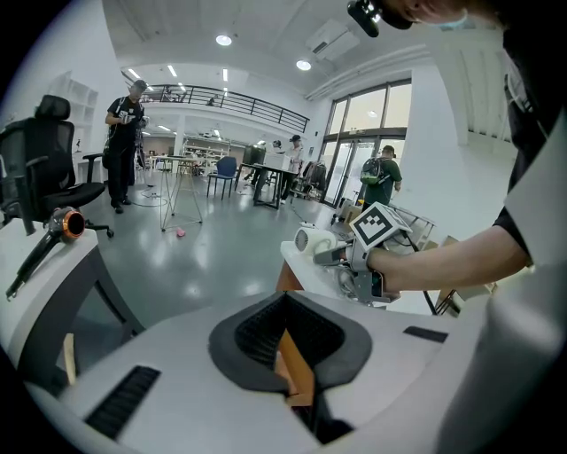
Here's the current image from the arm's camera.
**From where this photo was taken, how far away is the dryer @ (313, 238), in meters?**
Roughly 0.332 meters.

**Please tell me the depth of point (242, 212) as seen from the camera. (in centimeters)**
Roughly 193.6 centimeters from the viewpoint.

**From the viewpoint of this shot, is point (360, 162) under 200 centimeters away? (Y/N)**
N.

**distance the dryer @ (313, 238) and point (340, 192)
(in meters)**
Looks like 4.204 meters.

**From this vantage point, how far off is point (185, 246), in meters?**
It's roughly 0.917 meters from the lens.

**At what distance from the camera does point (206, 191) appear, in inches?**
Close to 100.1 inches.

